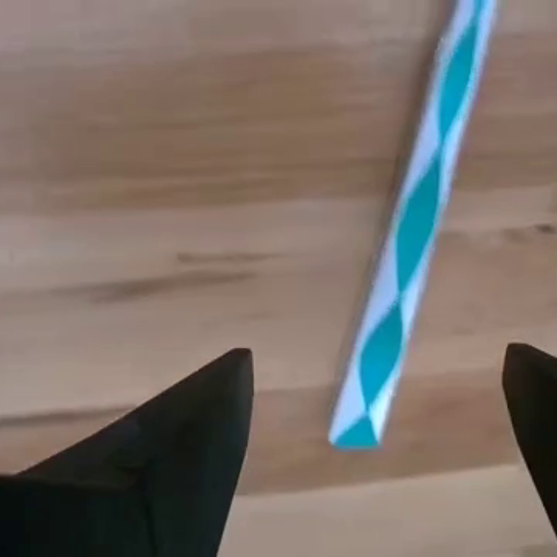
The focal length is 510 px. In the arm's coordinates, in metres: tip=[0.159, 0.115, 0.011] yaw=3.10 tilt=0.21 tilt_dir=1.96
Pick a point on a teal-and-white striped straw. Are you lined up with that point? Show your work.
Teal-and-white striped straw: at (381, 338)
Going straight down, the gripper lands at: (367, 317)
Offset right in the image ≈ 0.003 m
Offset up in the image ≈ -0.006 m
Image right, in the arm's axes = (cos(yaw), sin(yaw)) = (cos(3.10), sin(3.10)) = (-0.999, 0.042)
Image up, in the arm's axes = (-sin(yaw), cos(yaw)) = (-0.042, -0.999)
Move = offset right × image right + offset up × image up = 0.003 × (-0.999, 0.042) + (-0.006) × (-0.042, -0.999) = (-0.003, 0.006) m
Target = tip + move = (0.159, 0.115) + (-0.003, 0.006) = (0.156, 0.121) m
Distance to move = √((-0.003)² + 0.006²) = 0.007 m
Lined up (within 0.02 m)? 0.007 < 0.02, so yes
